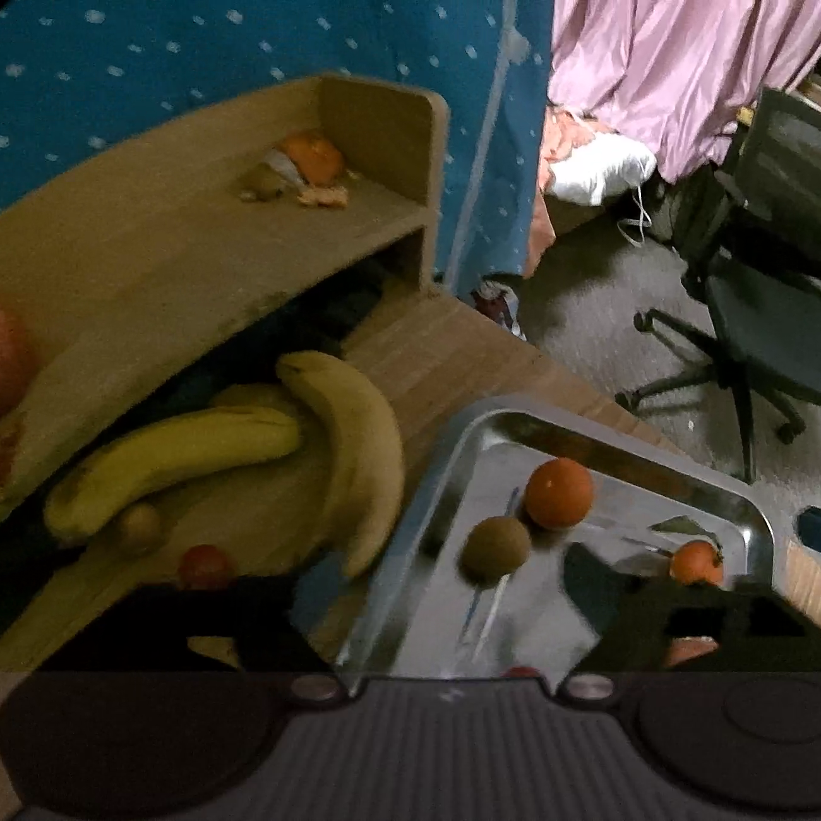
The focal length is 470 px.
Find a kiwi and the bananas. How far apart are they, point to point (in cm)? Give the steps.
Kiwi: pixel (494, 547), depth ≈ 19.7 cm
Bananas: pixel (348, 443), depth ≈ 21.1 cm
Gap in the image plane ≈ 7.9 cm
Depth gap = 21.1 - 19.7 = 1.4 cm
Straight-line distance = √(gap in the image plane² + depth gap²) = √(7.9² + 1.4²) = 8.0 cm
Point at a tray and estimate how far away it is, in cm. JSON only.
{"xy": [606, 436], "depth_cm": 24.6}
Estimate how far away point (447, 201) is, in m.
0.39
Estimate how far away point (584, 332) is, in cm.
139.5
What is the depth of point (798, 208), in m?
0.87
